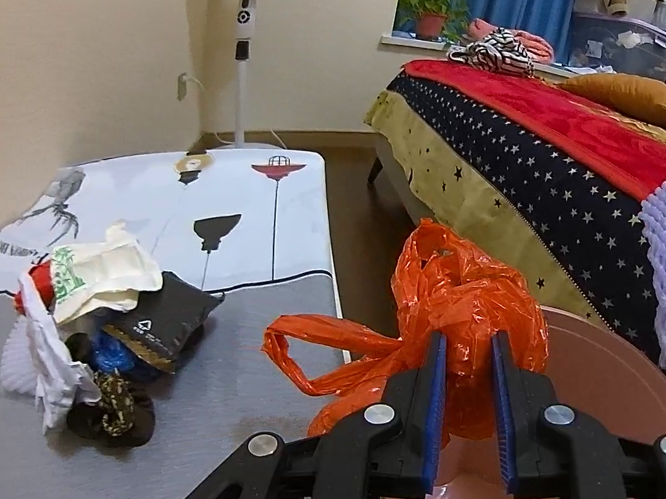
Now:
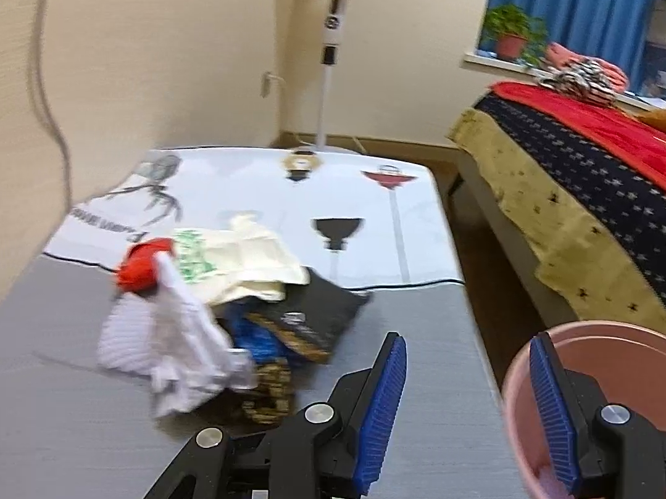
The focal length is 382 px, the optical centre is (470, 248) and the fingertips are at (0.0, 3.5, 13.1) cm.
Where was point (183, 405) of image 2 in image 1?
[49, 421]
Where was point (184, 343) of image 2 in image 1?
[41, 360]
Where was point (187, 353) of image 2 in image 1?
[44, 369]
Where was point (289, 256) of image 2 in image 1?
[149, 263]
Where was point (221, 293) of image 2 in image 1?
[79, 307]
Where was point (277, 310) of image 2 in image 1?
[132, 320]
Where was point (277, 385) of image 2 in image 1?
[114, 396]
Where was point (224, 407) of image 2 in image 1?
[85, 421]
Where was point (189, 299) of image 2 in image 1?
[37, 316]
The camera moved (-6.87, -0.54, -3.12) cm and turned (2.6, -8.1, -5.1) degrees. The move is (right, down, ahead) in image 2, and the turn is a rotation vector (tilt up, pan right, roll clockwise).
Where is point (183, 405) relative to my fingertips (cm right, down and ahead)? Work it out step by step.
In image 1: (49, 421)
Lens distortion: too large to triangulate
Estimated depth ≈ 14.5 cm
Right of the camera ≈ -15.2 cm
Down from the camera ≈ 8.3 cm
From the fingertips = (right, down, depth) − fingertips = (-15.2, 8.3, 14.5) − (0.0, 3.5, 13.1) = (-15.2, 4.8, 1.4) cm
Would closing now pinch that exact spot? no
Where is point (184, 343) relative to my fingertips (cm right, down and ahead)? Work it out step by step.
In image 1: (41, 360)
Lens distortion: too large to triangulate
Estimated depth ≈ 15.3 cm
Right of the camera ≈ -14.9 cm
Down from the camera ≈ 5.0 cm
From the fingertips = (right, down, depth) − fingertips = (-14.9, 5.0, 15.3) − (0.0, 3.5, 13.1) = (-14.9, 1.5, 2.2) cm
Would closing now pinch that exact spot? no
